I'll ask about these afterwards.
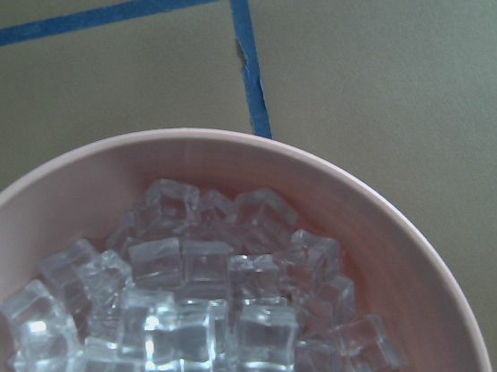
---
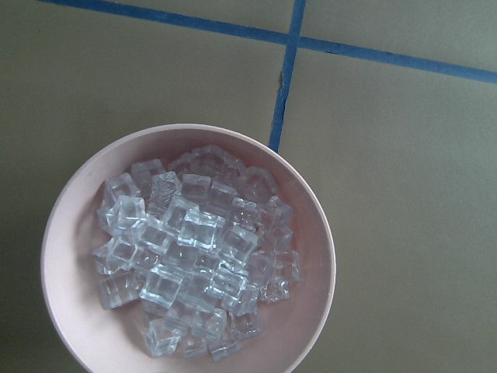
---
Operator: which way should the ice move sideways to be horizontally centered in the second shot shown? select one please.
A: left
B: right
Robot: B: right
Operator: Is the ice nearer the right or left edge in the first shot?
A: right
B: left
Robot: B: left
